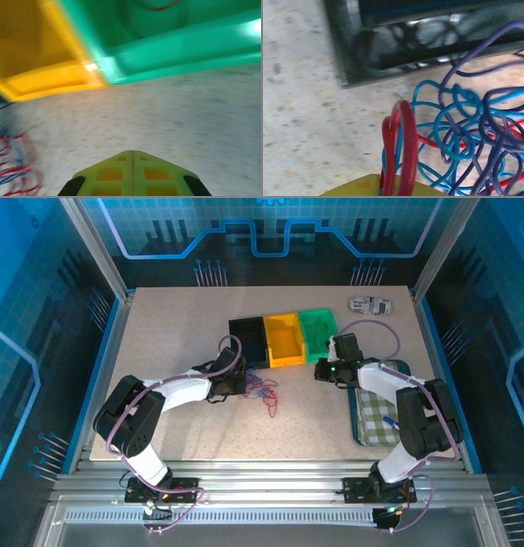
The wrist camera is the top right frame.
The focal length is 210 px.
Input: Tell me how far into the scene the surface at <305, 24> sits, measured from the camera. Give it in centimetres. Tell me briefly.
Output: From where the picture was taken, the surface at <305, 24> is about 10.7 cm away.
Input: Estimate how far the surface at <305, 24> lies from the surface at <346, 0> in the physical scene. Give it in centimetres. Tell me briefly.
Output: The estimated distance from the surface at <305, 24> to the surface at <346, 0> is 4.8 cm.
Input: I want to know how far the surface at <437, 102> is from the camera. Give it in centimetres. Tell me briefly.
Output: The surface at <437, 102> has a depth from the camera of 12.0 cm.
